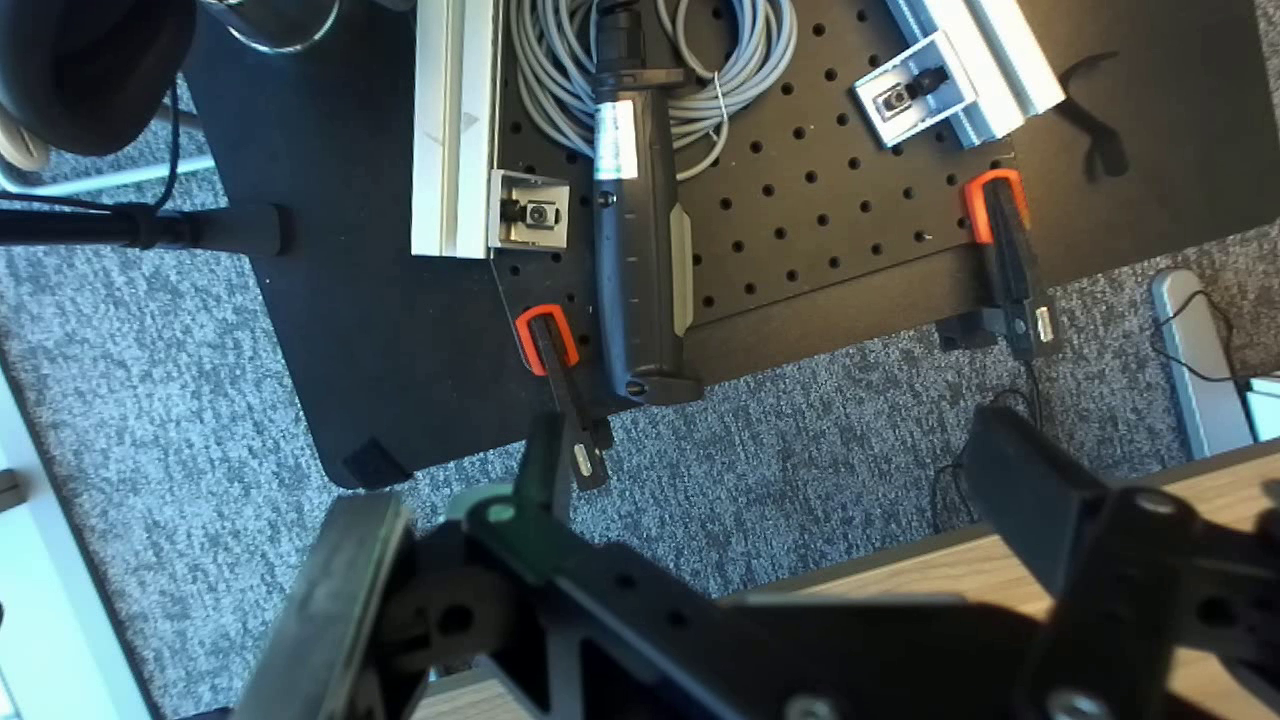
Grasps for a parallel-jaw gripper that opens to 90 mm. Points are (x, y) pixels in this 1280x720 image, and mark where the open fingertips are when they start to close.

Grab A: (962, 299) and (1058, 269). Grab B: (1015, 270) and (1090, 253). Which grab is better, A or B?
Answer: A

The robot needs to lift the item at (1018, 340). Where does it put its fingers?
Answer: [[966, 272], [1041, 256]]

